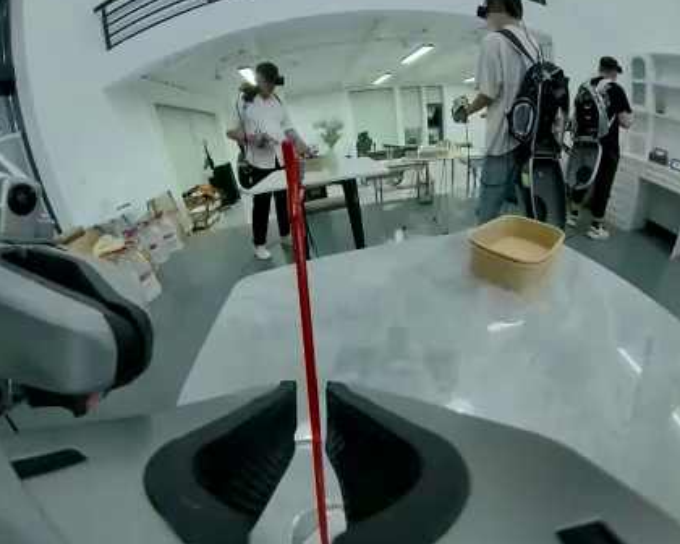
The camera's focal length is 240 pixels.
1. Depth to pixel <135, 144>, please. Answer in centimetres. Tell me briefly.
The depth is 240.5 cm.
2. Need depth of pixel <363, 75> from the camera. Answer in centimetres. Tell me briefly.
Pixel <363, 75> sits about 399.1 cm away.
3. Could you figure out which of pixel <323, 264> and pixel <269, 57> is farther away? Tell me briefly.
Pixel <269, 57> sits farther back.
